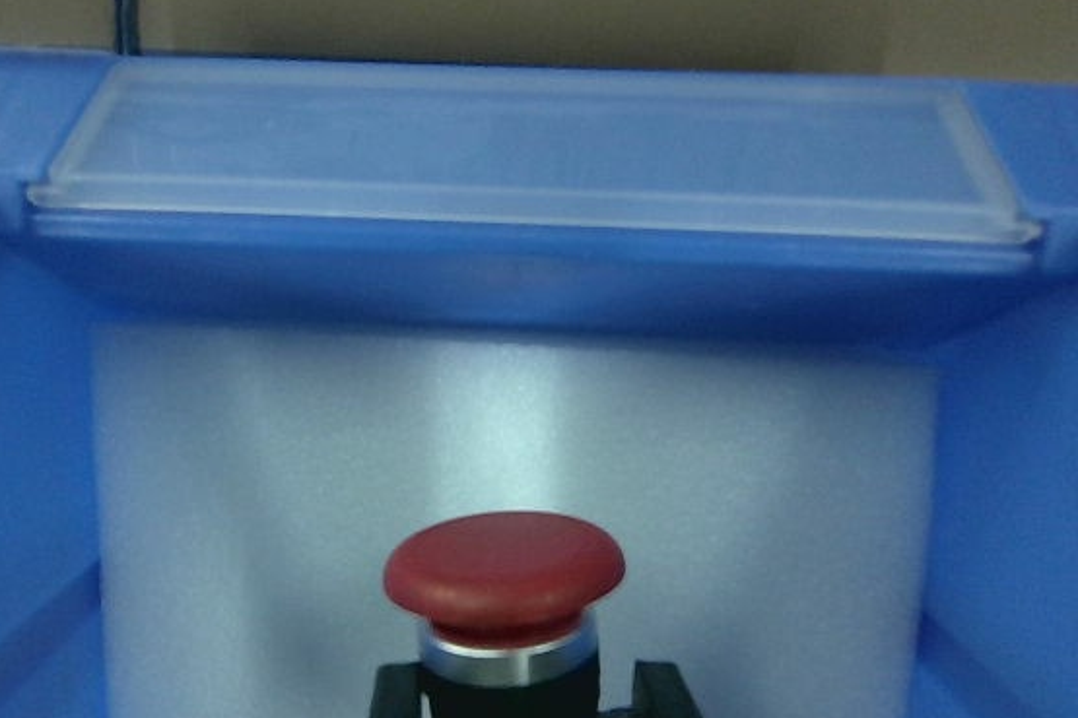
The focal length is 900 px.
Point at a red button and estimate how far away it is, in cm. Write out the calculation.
Pixel: (509, 579)
Edges: (385, 580), (618, 580)
Size in pixels = 618 - 385 = 233 px
Physical size ≈ 3.8 cm
Distance from the camera = focal length · physical size / size in pixels = 900 · 3.8 / 233 = 14.7 cm
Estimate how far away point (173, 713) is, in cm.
20.4
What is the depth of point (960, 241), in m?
0.14
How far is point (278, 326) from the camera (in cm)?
18.6
